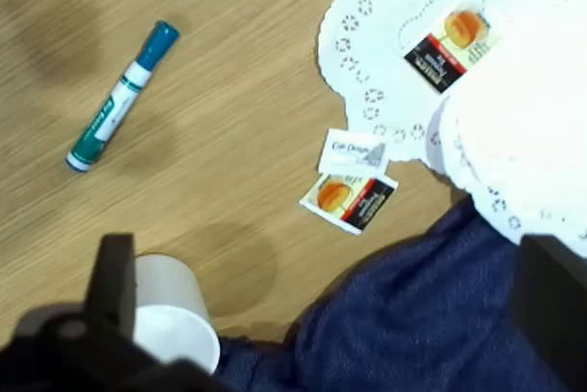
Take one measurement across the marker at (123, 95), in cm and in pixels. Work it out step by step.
Physical span ~ 12.9 cm
Edge pixels: (74, 169), (171, 25)
Apparent span = sqrt((171 - 74)**2 + (169 - 25)**2) = 174 px
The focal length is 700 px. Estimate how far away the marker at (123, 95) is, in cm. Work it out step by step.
Depth = focal length * physical span / apparent span = 700 * 12.9 / 174 = 51.9 cm
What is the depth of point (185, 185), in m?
0.565
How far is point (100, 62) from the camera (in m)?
0.511
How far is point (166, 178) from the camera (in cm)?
56.1
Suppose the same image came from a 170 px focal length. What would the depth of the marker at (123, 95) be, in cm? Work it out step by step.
Depth = focal length * physical span / apparent span = 170 * 12.9 / 174 = 12.6 cm
